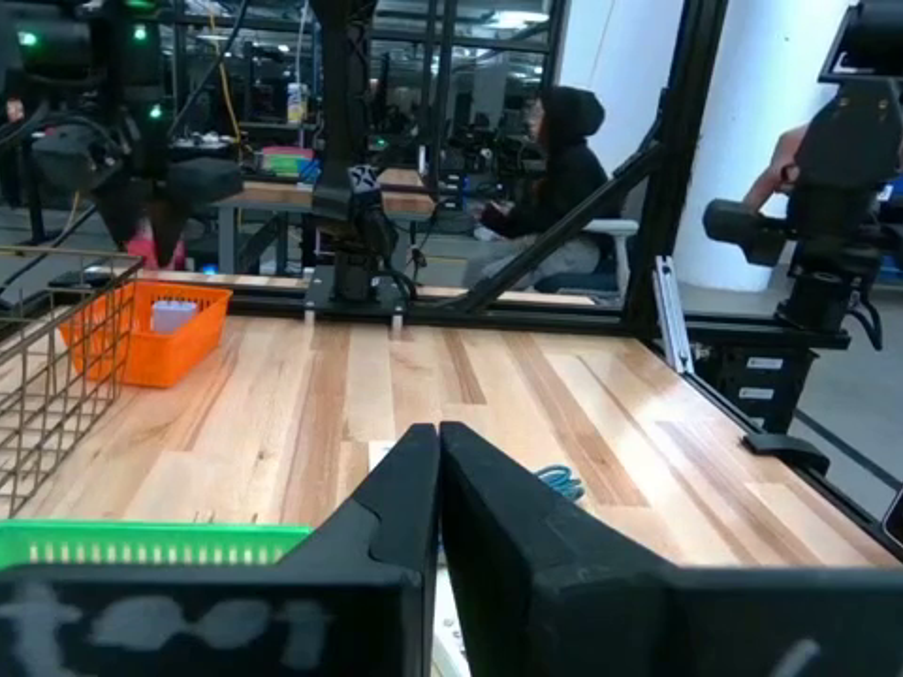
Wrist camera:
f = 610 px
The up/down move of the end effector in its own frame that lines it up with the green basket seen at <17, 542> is 12.4 cm down.
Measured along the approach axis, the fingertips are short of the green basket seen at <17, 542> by 13.1 cm.
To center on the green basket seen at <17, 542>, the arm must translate left.
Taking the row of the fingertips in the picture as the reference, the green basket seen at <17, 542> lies below it.
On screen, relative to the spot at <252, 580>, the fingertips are higher.
